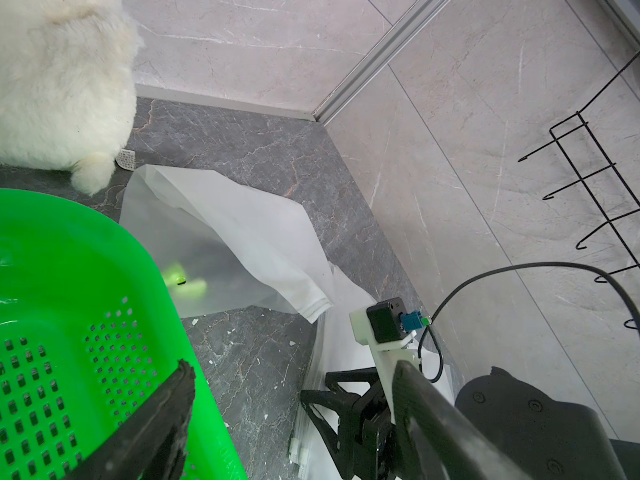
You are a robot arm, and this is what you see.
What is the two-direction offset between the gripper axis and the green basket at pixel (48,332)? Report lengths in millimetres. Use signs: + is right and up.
[-170, -56]
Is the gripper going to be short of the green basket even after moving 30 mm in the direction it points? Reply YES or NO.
YES
